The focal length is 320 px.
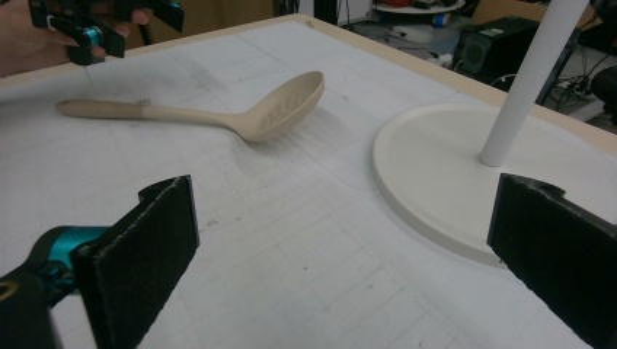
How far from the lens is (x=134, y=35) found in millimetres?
1670

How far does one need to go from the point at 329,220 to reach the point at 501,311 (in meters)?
0.125

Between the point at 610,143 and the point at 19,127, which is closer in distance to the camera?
the point at 610,143

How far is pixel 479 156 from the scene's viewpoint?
0.932 ft

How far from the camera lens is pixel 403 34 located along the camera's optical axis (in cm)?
240.6

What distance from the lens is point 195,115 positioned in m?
0.358

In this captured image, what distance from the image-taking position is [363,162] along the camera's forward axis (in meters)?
0.301

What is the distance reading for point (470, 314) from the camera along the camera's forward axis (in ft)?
0.622

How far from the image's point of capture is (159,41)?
5.487 ft

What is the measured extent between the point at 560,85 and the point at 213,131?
6.735 ft

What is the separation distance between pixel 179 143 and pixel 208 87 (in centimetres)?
12.6

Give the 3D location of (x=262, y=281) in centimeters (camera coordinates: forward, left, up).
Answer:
(21.0, 3.0, -7.2)

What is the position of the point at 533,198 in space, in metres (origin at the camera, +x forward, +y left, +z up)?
(0.074, -0.053, -0.006)

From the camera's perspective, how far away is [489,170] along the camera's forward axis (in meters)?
0.268

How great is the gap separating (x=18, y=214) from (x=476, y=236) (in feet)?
1.185

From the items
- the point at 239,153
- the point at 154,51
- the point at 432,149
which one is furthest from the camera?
the point at 154,51

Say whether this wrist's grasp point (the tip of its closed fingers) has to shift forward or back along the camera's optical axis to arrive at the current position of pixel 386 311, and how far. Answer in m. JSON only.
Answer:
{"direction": "forward", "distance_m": 0.080}

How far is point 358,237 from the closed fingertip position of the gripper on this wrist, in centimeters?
13.3

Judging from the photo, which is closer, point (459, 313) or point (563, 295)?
point (563, 295)

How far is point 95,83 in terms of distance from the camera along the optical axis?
0.449m

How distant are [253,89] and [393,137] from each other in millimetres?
206

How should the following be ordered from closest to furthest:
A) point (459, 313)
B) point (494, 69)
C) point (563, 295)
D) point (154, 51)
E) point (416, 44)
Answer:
1. point (563, 295)
2. point (459, 313)
3. point (154, 51)
4. point (494, 69)
5. point (416, 44)

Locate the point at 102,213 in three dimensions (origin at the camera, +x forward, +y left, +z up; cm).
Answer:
(26.1, 17.0, -3.2)

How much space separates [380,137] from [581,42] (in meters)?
2.828

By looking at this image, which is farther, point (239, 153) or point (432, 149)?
point (239, 153)

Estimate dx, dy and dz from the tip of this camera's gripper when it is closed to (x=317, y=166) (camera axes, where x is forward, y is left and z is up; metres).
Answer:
(0.185, 0.000, 0.014)

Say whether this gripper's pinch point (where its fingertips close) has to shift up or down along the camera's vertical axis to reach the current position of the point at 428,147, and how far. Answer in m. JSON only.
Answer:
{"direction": "up", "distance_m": 0.031}
